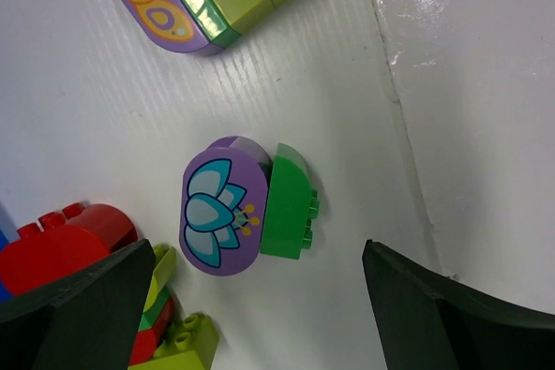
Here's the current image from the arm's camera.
Is the claw hovering to the right of the red lego seen at <79, 235>?
=> Yes.
Spatially speaking, is the green plastic brick seen at <293, 204> on the right-hand side of the gripper?
=> Yes.
